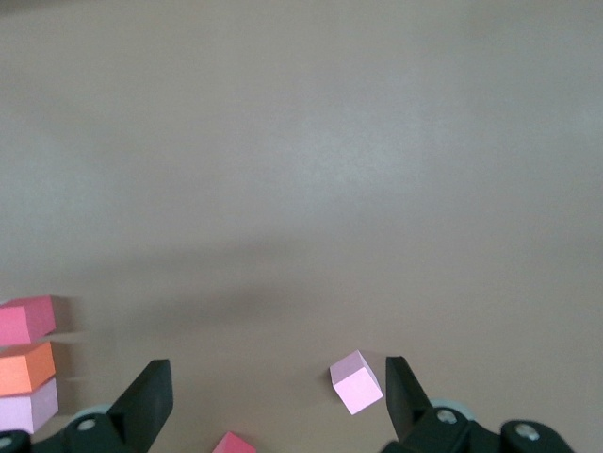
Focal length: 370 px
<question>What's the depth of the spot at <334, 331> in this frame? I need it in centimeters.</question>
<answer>63.0cm</answer>
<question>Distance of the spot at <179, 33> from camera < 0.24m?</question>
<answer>no</answer>
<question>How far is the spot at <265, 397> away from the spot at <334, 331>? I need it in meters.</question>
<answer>0.169m</answer>
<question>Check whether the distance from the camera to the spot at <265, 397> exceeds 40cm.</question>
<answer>yes</answer>
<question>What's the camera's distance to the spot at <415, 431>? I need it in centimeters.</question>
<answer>10.0cm</answer>
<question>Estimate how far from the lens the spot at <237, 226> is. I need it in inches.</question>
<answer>24.0in</answer>
